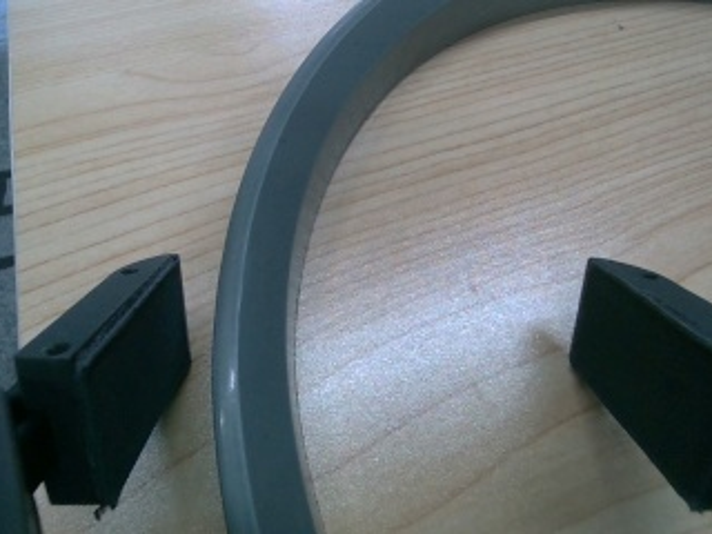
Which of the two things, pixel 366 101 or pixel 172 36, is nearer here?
pixel 366 101

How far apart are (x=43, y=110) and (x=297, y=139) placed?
0.294 ft

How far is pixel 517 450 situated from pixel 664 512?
2.8 centimetres

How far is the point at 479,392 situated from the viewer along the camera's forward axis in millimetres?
101

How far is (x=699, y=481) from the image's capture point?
0.218ft

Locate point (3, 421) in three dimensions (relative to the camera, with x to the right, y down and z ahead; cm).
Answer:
(-4.2, 1.9, 5.6)

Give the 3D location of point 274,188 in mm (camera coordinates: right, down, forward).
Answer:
(-14, -14, 85)

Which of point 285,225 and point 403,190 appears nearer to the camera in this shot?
point 285,225

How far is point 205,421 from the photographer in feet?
0.313

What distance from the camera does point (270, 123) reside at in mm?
92

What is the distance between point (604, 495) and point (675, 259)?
0.059m

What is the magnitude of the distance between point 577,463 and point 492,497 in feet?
0.060

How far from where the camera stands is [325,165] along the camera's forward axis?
10.0cm

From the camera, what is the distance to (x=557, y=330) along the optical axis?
10.8 centimetres

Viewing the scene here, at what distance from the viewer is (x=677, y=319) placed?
0.070 m

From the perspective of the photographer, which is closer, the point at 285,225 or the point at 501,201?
the point at 285,225

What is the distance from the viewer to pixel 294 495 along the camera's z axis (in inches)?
2.62
